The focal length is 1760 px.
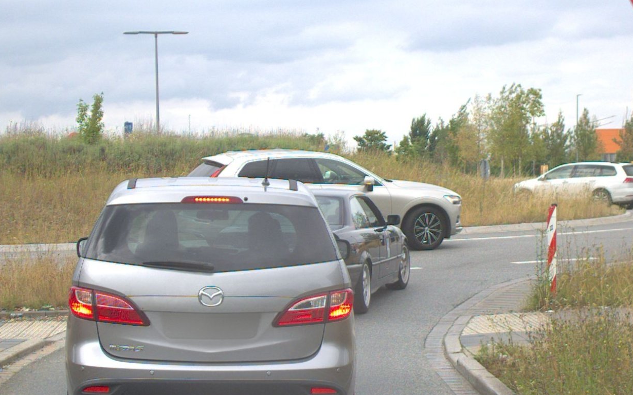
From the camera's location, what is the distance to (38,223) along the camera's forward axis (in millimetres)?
32618

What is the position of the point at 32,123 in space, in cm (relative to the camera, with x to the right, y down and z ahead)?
(-722, -188, 4461)

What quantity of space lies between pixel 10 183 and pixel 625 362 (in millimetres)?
26298

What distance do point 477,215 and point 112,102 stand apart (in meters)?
10.4

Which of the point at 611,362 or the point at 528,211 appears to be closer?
the point at 611,362

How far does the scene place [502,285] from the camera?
22515 millimetres

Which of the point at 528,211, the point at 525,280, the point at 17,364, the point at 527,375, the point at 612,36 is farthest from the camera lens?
the point at 528,211

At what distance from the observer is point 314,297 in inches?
390

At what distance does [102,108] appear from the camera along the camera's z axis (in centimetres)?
4147

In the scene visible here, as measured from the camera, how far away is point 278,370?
9.89 m

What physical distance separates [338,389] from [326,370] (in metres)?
0.14

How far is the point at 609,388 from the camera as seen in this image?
1087 centimetres

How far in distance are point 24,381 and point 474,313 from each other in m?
6.98

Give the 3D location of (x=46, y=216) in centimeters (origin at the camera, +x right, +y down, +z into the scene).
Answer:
(-520, 36, 3367)

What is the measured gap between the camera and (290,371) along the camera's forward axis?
9.93m

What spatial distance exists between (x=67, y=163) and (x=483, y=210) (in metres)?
9.22

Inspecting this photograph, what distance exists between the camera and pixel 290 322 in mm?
9876

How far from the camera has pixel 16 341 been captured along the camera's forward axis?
16.3 m

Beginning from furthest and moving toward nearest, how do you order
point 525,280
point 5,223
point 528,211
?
point 528,211 → point 5,223 → point 525,280

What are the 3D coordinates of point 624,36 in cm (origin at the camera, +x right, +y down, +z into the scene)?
(374, -194, 2164)

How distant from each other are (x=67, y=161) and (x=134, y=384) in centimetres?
2853

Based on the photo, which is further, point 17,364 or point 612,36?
point 612,36

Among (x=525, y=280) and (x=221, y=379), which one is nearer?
(x=221, y=379)
